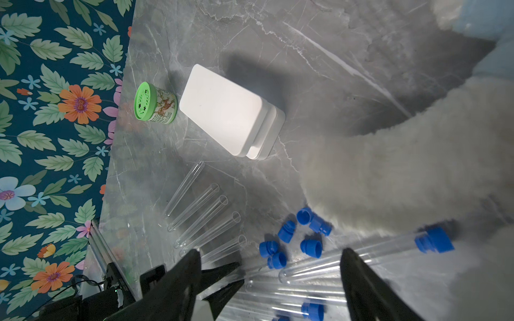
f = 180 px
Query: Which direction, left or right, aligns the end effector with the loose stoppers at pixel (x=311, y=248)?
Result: right
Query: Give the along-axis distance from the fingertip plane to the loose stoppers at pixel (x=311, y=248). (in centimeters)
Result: 6.3 cm
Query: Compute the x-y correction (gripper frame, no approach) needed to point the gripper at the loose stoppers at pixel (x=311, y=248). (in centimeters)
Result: right 4.5 cm / down 7.1 cm
